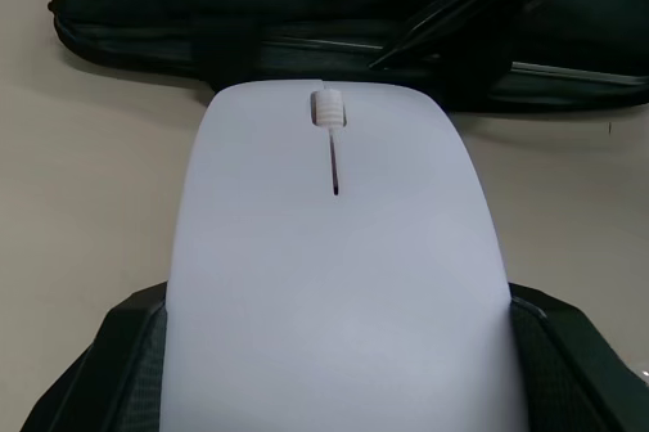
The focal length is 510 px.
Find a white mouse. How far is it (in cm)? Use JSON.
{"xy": [346, 413], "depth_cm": 6.9}
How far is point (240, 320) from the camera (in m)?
0.076
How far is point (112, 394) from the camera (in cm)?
6.3
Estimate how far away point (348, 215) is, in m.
0.088
